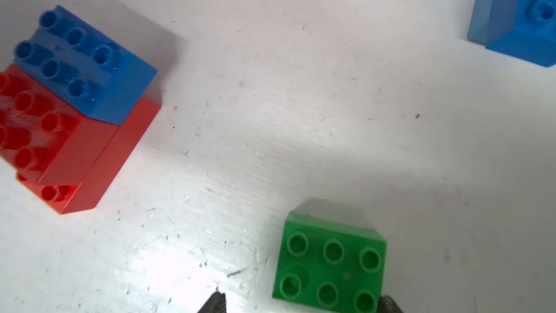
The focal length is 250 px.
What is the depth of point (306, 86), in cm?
12.9
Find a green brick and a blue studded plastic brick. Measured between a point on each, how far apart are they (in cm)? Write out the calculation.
Green brick: at (332, 255), depth: about 10.1 cm
Blue studded plastic brick: at (75, 60), depth: about 9.9 cm
Difference in the image plane: about 12.7 cm
Depth difference = 10.1 - 9.9 = 0.2 cm
Distance = sqrt(difference in the image plane^2 + depth difference^2) = sqrt(12.7^2 + 0.2^2) = 12.7 cm
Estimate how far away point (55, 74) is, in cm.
9.6
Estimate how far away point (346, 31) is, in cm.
12.9
